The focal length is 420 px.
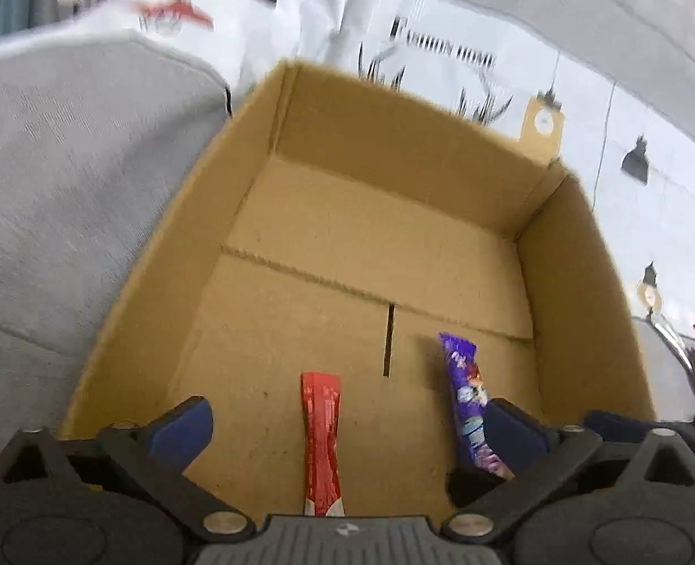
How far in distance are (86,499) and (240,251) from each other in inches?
10.05

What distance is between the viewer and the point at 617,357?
23.6cm

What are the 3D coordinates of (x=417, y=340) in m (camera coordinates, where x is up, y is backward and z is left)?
(-0.043, -0.306, -0.052)

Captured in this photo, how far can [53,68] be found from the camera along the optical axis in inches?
7.05

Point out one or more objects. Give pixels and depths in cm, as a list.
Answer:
- purple snack packet [466, 402]: 25.6 cm
- open cardboard box [148, 273]: 16.9 cm
- red snack stick [322, 441]: 22.7 cm

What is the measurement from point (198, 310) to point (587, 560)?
260mm

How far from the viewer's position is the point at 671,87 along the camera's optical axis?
1.467 feet

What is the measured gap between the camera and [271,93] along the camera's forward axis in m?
0.299

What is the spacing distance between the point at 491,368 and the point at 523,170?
0.182 meters

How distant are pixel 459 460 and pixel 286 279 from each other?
17.5 cm

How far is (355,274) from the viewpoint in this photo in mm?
326

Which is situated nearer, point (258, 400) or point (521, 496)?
point (521, 496)

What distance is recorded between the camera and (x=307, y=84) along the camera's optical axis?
32.5cm

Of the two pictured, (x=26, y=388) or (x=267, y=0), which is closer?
(x=26, y=388)

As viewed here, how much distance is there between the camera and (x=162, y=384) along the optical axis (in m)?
0.213

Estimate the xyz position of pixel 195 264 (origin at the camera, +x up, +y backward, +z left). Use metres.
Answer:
(0.011, -0.242, 0.091)

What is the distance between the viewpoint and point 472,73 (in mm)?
429

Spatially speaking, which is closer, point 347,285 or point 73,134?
point 73,134
